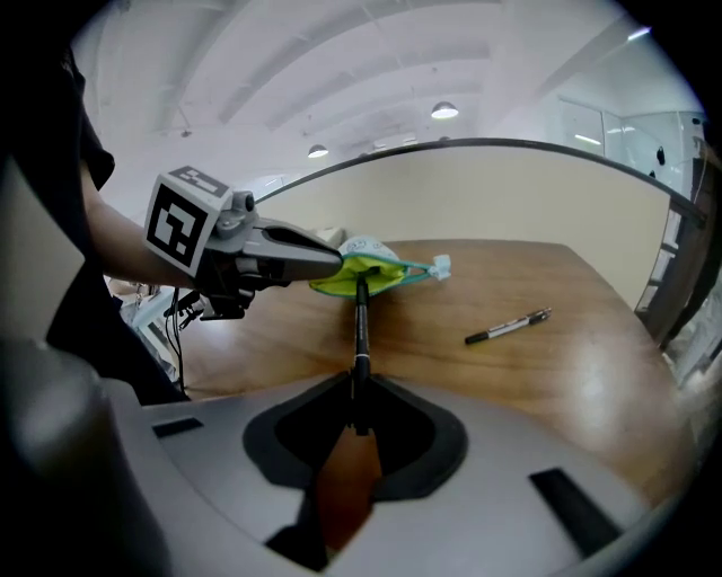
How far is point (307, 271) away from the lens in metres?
0.164

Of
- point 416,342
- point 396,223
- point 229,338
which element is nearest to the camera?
point 416,342

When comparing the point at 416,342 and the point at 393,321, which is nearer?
the point at 416,342

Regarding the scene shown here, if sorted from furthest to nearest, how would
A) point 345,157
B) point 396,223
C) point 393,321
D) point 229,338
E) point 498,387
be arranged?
point 345,157
point 396,223
point 229,338
point 393,321
point 498,387

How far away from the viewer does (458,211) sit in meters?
0.409

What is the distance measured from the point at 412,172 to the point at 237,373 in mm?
583

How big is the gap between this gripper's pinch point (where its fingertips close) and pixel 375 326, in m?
0.131

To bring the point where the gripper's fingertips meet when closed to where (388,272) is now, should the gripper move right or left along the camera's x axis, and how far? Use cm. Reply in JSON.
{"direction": "right", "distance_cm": 3.8}

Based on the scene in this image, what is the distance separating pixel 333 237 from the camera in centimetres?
53.0

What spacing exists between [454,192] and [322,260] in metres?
0.430

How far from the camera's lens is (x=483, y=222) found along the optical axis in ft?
1.296

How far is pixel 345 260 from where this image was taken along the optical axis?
7.61 inches

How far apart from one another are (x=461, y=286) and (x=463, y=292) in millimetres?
18

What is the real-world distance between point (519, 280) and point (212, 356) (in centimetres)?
57.2

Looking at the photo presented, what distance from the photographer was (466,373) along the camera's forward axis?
0.479 feet

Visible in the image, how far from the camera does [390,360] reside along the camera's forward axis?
0.601ft

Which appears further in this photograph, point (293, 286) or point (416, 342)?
point (293, 286)

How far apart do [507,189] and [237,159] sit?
496.7 centimetres

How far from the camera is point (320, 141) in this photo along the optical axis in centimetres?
386.8

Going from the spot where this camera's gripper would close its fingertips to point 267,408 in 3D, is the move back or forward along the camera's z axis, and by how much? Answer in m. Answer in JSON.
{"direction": "back", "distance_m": 0.054}

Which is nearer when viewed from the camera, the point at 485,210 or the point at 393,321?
the point at 393,321

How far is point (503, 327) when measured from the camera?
0.569ft

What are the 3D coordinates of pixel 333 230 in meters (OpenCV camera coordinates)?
(-0.100, -0.202, 0.561)

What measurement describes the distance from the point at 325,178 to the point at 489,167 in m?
0.487

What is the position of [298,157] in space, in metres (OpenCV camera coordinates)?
(-1.776, -3.659, 3.843)

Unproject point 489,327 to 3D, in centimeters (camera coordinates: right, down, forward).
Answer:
(16.0, 4.9, 18.4)

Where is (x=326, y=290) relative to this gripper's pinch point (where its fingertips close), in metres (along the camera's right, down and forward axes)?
(-0.039, -0.052, 0.107)
